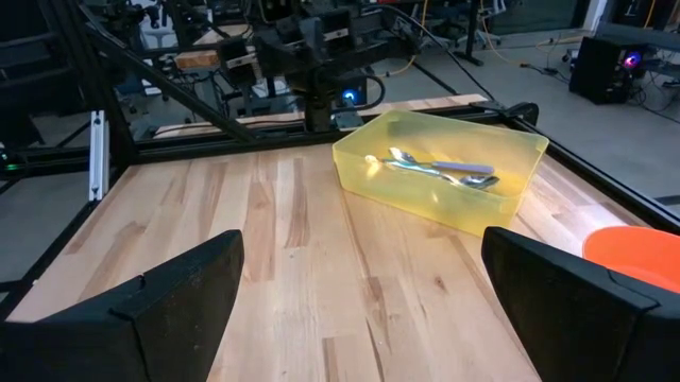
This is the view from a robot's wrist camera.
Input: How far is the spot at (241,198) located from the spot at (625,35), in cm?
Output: about 369.5 centimeters
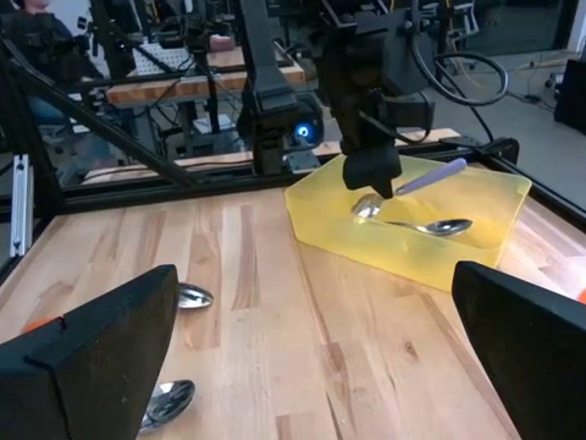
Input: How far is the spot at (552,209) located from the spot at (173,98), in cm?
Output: about 142.8 centimeters
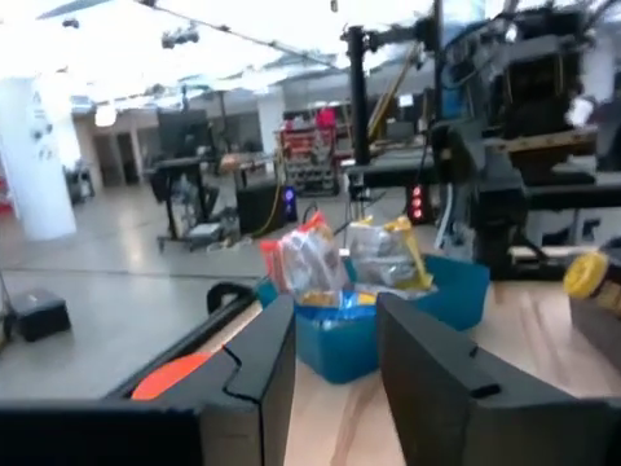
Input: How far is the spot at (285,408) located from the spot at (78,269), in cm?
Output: about 471.8 centimeters
